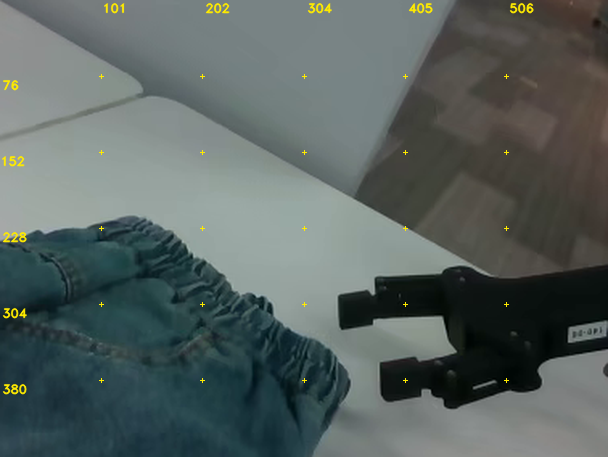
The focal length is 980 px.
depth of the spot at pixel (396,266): 70.9 centimetres
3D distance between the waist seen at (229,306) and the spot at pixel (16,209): 15.9 centimetres
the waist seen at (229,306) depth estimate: 46.9 centimetres
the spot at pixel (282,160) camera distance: 80.1 centimetres
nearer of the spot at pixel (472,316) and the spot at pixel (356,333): The spot at pixel (472,316)
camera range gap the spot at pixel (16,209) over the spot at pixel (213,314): 9.1 centimetres
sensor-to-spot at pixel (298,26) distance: 80.1 centimetres
